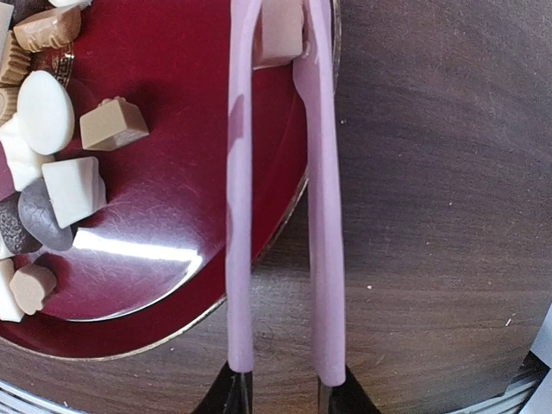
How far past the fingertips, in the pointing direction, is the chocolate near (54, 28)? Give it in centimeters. 4.0 centimeters.
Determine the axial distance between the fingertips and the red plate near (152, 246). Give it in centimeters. 4.6 centimeters.
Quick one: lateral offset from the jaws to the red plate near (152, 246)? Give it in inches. 2.4 inches left.
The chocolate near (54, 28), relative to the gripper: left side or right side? Left.
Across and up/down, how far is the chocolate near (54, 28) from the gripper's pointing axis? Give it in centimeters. 9.5 centimeters left and 12.2 centimeters up.
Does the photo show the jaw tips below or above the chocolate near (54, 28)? Below.
